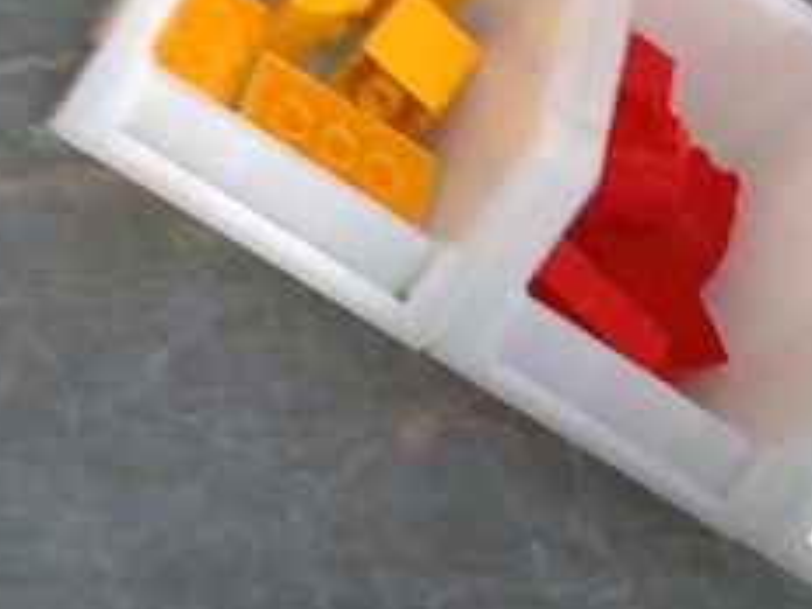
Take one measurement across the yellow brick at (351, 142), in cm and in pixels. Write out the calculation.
Actual size: about 6.2 cm
Endpoints: (253, 81), (428, 191)
Apparent size = sqrt((428 - 253)^2 + (191 - 81)^2) = 207 px
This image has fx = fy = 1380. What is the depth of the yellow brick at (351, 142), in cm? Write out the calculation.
Depth = focal length * actual size / apparent size = 1380 * 6.2 / 207 = 41.3 cm
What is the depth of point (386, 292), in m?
0.379
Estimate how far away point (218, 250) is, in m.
0.397
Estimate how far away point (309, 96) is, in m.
0.409
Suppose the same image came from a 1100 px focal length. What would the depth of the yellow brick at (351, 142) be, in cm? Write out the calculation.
Depth = focal length * actual size / apparent size = 1100 * 6.2 / 207 = 32.9 cm
